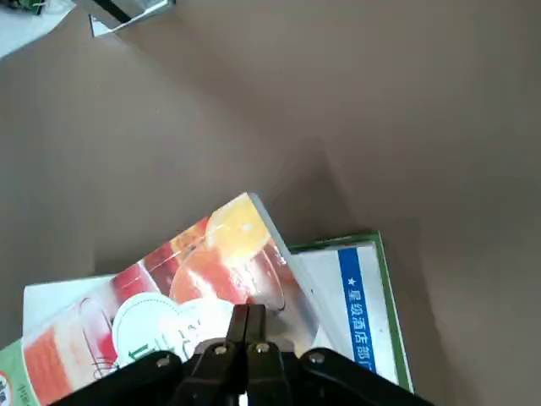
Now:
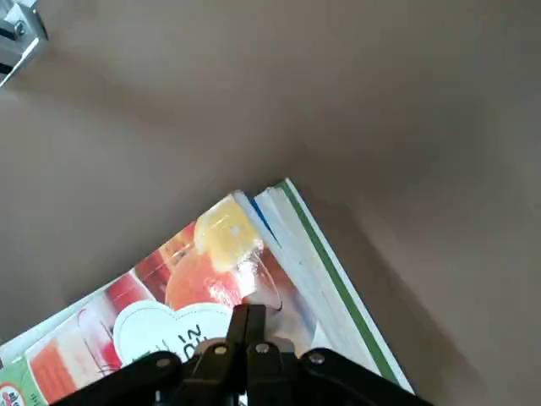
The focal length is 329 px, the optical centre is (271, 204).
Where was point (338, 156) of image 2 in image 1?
[439, 228]
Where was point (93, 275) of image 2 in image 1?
[136, 246]
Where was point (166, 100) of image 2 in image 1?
[277, 106]
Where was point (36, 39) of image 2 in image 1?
[165, 1]
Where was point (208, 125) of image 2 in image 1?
[312, 147]
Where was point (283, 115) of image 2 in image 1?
[395, 166]
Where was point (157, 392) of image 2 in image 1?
on the gripper
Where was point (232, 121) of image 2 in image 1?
[339, 152]
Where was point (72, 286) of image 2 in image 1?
[110, 249]
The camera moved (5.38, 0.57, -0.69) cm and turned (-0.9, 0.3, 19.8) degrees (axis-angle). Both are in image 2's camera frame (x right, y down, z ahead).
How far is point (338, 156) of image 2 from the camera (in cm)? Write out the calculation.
Match in image 1: (439, 228)
Lens distortion: small
With the camera's turn undone = (439, 228) rotated by (0.9, -0.3, -19.8) degrees = (434, 165)
Parallax in x = 434 − 338 = 96 px
Pixels from centre = 434 − 271 = 163 px
Depth = (focal length × move right − pixels from centre × move ahead) / parallax = (329 × 5.38 − 163 × (-0.69)) / 96 = (1770.02 − (-112.47)) / 96 = 1882.49 / 96 = 19.6 cm
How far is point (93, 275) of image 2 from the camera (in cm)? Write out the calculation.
Match in image 1: (136, 246)
Lens distortion: small
With the camera's turn undone = (136, 246) rotated by (0.9, -0.3, -19.8) degrees = (156, 284)
Parallax in x = 156 − 93 = 63 px
Pixels from centre = 156 − 271 = -115 px
Depth = (focal length × move right − pixels from centre × move ahead) / parallax = (329 × 5.38 − (-115) × (-0.69)) / 63 = (1770.02 − 79.35) / 63 = 1690.67 / 63 = 26.8 cm
